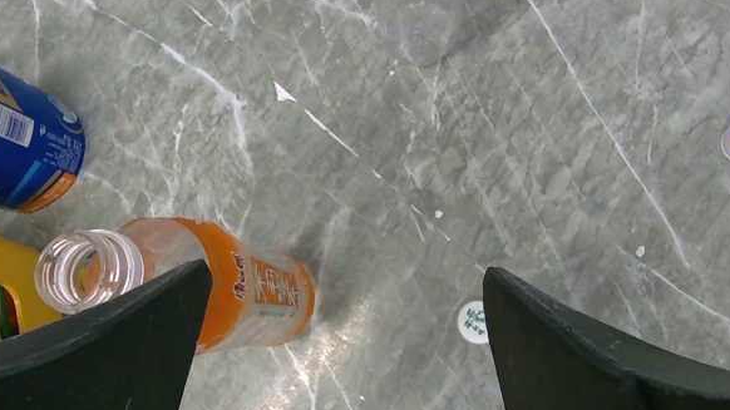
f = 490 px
Q: In the camera image, does the orange drink bottle located at (x=260, y=305) fail to be on the gripper's left?
1: yes
2: no
A: 2: no
Q: Suppose the camera faces due south. Is the orange drink bottle located at (x=260, y=305) on the west or east side of the white cap located at (x=472, y=326)?
1: east
2: west
A: 1: east
Q: Suppose one were moved onto the camera's line of sight to the other, both keeping their distances. Which of the orange drink bottle located at (x=260, y=305) or the blue can located at (x=23, y=138) would do the blocking?
1: the blue can
2: the orange drink bottle
A: 2: the orange drink bottle
Q: A laser rangefinder at the camera fires one pulse that strikes both the blue can located at (x=23, y=138) and the orange drink bottle located at (x=260, y=305). Does the reflection off the blue can located at (x=23, y=138) come back earlier?
1: no
2: yes
A: 1: no
Q: After a top-bottom mirror of this image, would the blue can located at (x=23, y=138) sit in the left or right half?
1: left
2: right
A: 1: left
